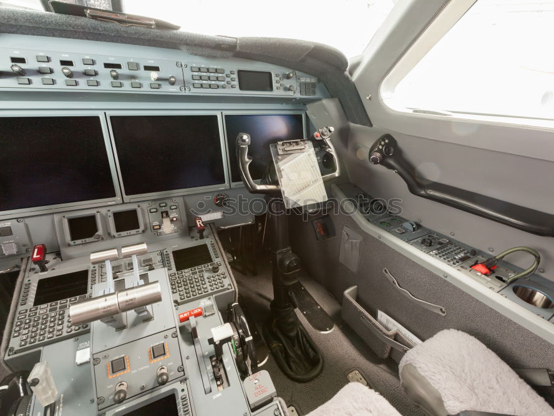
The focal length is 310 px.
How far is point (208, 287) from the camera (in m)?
0.760
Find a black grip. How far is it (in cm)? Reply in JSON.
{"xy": [468, 198], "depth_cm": 71.9}
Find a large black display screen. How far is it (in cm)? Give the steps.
Pixel: (167, 152)
Edges: (117, 149), (222, 155)
Span in pixels = sqrt((222 - 117)**2 + (155 - 149)**2) = 105 px
True span ~ 28.7 cm
Depth = focal length * true span / span in pixels = 310 * 28.7 / 105 = 84.7 cm
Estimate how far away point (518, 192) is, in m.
0.651
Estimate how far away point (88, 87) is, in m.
0.678
